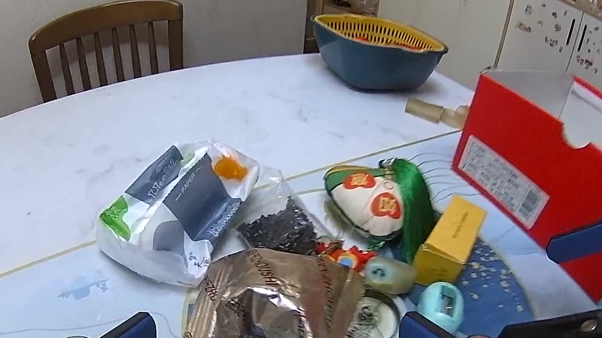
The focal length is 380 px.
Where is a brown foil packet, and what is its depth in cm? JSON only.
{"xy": [289, 304], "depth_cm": 17.2}
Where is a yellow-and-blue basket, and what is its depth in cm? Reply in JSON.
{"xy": [370, 51], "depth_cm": 42.4}
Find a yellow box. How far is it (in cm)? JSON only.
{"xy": [440, 259], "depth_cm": 23.5}
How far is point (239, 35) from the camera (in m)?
1.212
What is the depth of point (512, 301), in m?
0.243
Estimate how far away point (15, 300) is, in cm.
21.8
